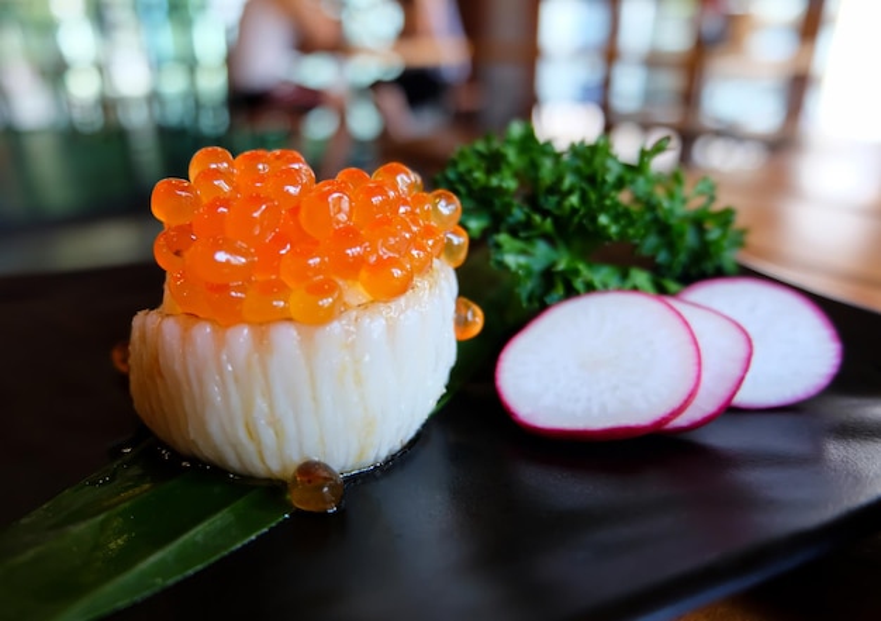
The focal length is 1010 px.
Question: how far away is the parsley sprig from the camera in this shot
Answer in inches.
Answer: 6.9 in

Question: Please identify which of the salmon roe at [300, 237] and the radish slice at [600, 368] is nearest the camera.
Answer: The salmon roe

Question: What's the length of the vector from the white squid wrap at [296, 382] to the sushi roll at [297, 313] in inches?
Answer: 0.4 in

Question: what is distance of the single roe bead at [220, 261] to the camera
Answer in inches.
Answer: 4.9 in

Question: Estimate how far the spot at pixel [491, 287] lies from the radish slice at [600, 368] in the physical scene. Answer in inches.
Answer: 1.5 in

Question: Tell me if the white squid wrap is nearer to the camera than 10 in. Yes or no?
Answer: Yes

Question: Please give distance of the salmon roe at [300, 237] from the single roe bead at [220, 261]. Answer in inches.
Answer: 0.5 in

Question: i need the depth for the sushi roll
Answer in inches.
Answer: 5.1 in

